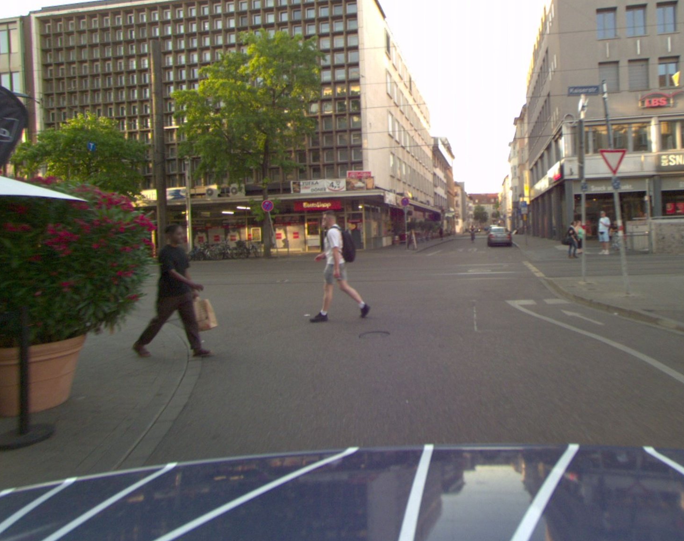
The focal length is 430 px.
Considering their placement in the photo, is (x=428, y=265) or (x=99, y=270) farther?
(x=428, y=265)

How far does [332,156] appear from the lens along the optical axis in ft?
92.8

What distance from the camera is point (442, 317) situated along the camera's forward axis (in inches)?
294

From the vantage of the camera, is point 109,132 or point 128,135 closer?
point 109,132

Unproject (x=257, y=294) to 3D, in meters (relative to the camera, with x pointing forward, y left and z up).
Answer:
(12.38, 2.09, -0.62)

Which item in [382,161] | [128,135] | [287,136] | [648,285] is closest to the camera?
[648,285]

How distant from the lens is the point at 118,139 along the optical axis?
1133 inches

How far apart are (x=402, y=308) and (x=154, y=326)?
4491 millimetres

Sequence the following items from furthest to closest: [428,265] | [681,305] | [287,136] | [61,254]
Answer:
[287,136] → [428,265] → [681,305] → [61,254]

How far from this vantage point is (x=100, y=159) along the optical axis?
1039 inches

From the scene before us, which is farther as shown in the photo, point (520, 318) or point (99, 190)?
point (99, 190)

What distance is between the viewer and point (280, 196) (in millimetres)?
27203

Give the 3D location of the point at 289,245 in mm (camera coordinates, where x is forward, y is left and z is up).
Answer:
(30033, 3179, 1744)

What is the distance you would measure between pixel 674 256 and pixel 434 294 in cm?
1210

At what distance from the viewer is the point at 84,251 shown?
13.6ft

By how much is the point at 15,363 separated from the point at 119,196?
25413 millimetres

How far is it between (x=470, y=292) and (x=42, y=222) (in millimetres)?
8203

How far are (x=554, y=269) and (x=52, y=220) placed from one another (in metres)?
13.8

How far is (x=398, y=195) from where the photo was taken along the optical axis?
109 feet

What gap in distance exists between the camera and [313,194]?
87.6 feet

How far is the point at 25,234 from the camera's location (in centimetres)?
391

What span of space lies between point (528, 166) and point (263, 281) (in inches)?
1556

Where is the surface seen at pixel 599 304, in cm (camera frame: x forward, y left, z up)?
(702, -464, -64)
